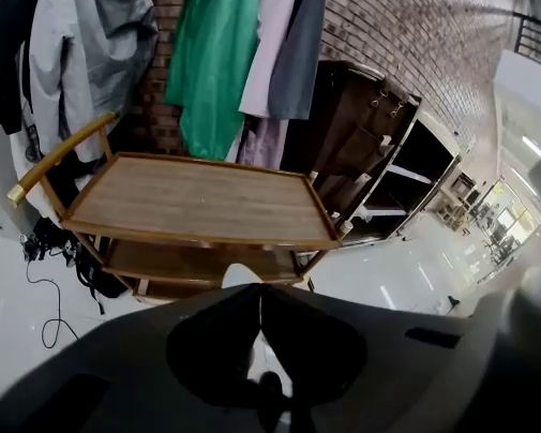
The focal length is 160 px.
Pick the nearer of pixel <209, 77> and pixel <326, 287>.
Pixel <209, 77>
Which of pixel <272, 263> and pixel <180, 144> is at the greater distance from the camera?
Pixel <180, 144>
What's the distance from my viewpoint to pixel <373, 83>? Give it in cm.
36.0 cm
Can you tell if pixel <378, 175> is more than 30 cm away from the camera? (yes/no)
Yes
What distance separates pixel <375, 88> from the camera? Give it in cm.
36.9 cm
Say how far pixel <373, 83> is from pixel <272, 263>. Give it in cm.
66.6 cm
